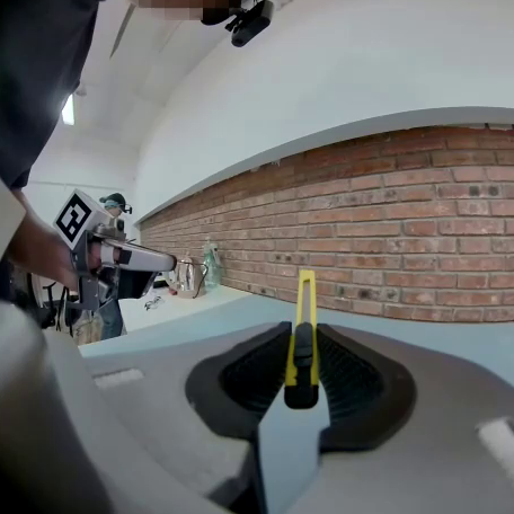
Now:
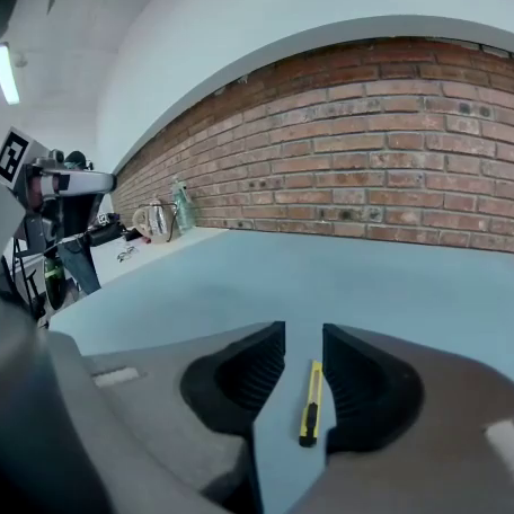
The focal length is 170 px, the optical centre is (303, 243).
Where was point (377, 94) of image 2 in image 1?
[393, 184]
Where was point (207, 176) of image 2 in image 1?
[238, 242]
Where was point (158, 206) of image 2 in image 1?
[189, 264]
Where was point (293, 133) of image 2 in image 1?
[318, 217]
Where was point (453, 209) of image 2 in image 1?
[466, 287]
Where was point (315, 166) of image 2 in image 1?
[337, 248]
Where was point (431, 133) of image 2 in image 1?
[443, 219]
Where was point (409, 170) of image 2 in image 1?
[424, 255]
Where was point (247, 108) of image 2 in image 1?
[278, 189]
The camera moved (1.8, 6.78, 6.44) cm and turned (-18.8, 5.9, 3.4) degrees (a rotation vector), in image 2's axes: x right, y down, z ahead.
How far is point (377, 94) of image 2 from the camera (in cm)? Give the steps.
In image 1: (393, 184)
Lens distortion: too large to triangulate
Depth ≈ 38.5 cm
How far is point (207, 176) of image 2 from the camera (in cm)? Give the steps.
In image 1: (238, 242)
Lens distortion: too large to triangulate
Depth ≈ 76.5 cm
